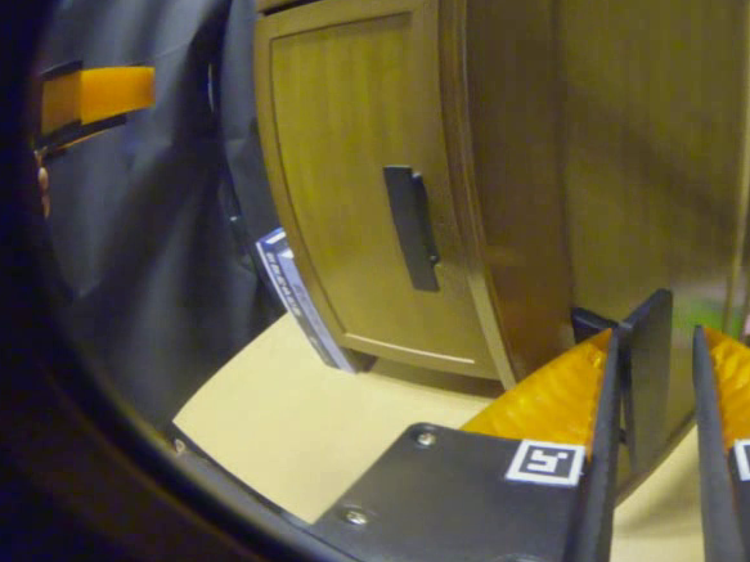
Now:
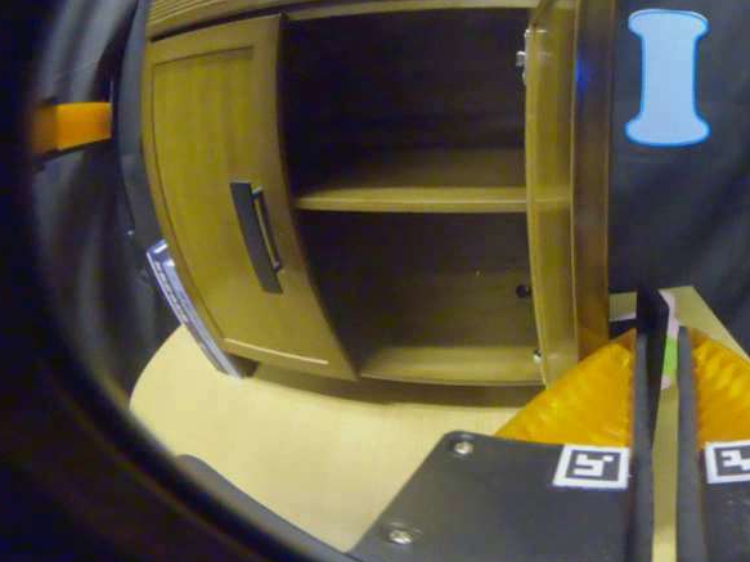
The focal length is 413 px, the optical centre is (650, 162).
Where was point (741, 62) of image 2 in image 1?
out of view
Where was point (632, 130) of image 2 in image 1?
out of view
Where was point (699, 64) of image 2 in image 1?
out of view
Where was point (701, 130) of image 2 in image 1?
out of view
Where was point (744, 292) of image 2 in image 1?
out of view
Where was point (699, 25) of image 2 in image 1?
out of view
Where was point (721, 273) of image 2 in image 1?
out of view
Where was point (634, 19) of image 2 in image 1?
out of view
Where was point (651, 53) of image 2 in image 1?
out of view
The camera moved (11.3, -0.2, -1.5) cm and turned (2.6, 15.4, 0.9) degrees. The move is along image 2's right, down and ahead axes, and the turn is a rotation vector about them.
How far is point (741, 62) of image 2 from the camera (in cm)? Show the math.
Match in image 1: out of view, so can't triangulate
Depth by eye ≈ 87.4 cm
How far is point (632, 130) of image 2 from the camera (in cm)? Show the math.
Match in image 1: out of view, so can't triangulate
Depth by eye ≈ 85.8 cm
